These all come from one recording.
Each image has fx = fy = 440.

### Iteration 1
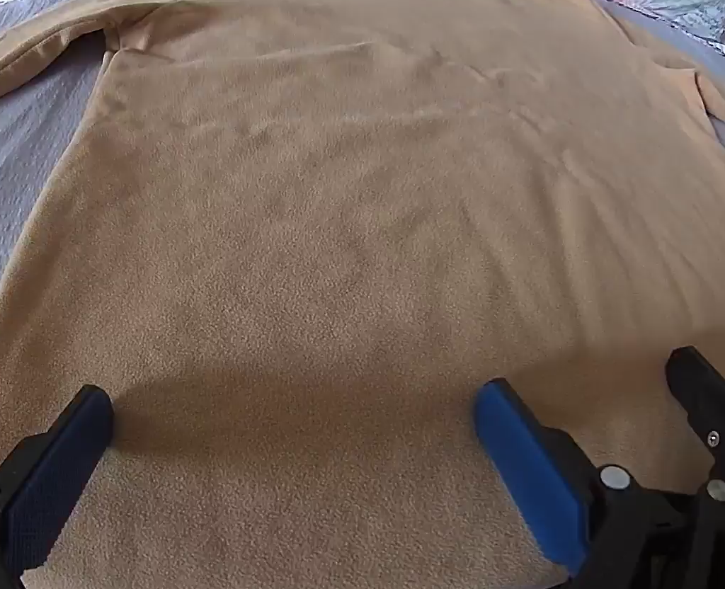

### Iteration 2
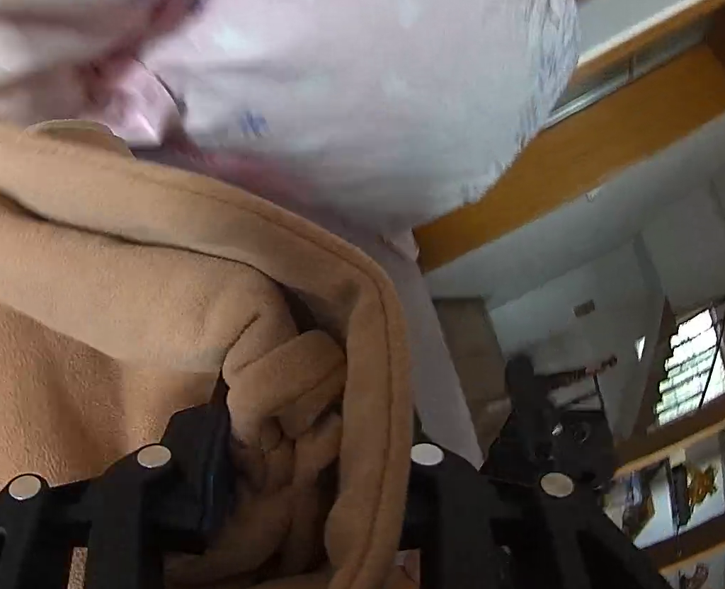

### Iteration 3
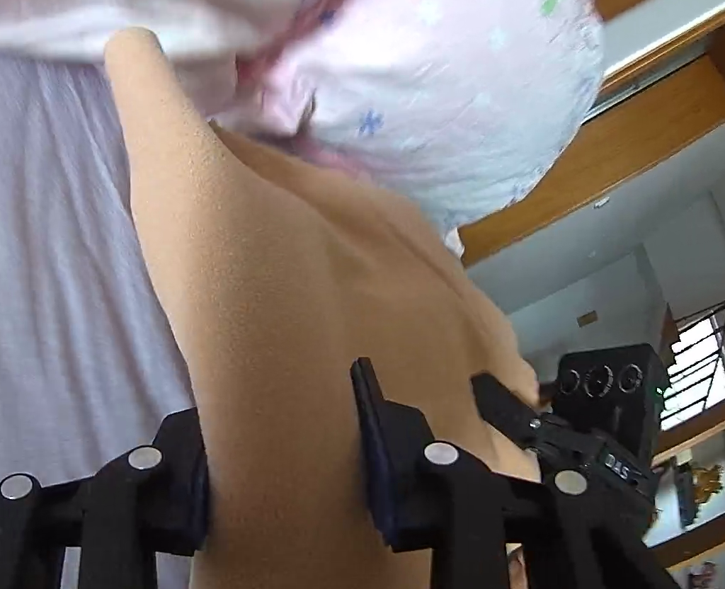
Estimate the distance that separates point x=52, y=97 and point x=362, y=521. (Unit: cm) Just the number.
22
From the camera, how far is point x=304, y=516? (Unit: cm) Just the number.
9
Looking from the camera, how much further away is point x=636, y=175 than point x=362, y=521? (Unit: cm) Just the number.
143
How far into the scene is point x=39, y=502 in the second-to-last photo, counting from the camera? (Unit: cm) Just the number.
5
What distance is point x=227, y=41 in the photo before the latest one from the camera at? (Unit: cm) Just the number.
23
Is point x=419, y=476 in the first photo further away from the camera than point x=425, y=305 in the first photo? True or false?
false
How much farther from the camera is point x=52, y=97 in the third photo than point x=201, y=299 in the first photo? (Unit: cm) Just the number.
3
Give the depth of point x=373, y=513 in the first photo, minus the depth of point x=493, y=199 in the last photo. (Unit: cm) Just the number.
-45
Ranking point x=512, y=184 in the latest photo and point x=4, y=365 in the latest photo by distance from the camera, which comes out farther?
point x=512, y=184 in the latest photo
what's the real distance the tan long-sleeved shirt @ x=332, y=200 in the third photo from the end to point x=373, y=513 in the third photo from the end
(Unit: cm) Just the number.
10
